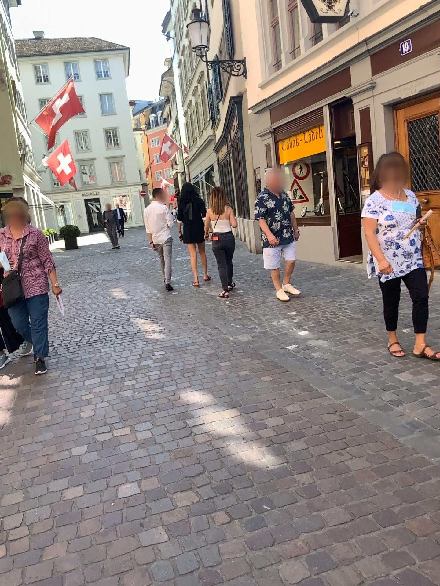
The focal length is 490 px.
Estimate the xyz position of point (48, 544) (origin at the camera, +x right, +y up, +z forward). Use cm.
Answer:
(-72, -106, 204)

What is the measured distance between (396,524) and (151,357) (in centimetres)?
289

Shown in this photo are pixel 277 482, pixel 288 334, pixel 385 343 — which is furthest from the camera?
pixel 288 334

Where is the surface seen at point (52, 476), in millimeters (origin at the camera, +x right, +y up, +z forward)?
(-877, -965, 2561)

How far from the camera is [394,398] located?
3.13 m

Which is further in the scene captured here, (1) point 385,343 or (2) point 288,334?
(2) point 288,334

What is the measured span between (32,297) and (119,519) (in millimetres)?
2691

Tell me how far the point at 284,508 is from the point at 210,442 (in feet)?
2.41

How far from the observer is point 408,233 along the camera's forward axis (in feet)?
11.9

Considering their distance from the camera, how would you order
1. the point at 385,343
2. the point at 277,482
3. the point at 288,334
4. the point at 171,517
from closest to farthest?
the point at 171,517 → the point at 277,482 → the point at 385,343 → the point at 288,334

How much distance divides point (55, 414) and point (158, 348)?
1540 millimetres

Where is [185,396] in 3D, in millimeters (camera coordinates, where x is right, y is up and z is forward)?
(-250, -744, 3486)

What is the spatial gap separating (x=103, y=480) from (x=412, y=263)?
2.63m

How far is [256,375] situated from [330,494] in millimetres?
1655

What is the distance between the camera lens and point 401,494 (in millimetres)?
2154

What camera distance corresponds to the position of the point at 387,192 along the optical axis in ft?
12.1

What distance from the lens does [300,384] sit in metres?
3.54

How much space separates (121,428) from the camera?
3045mm

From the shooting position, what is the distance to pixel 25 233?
4.29 m

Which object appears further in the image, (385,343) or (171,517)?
(385,343)

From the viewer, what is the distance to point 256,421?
299cm

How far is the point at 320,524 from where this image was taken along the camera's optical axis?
200 cm
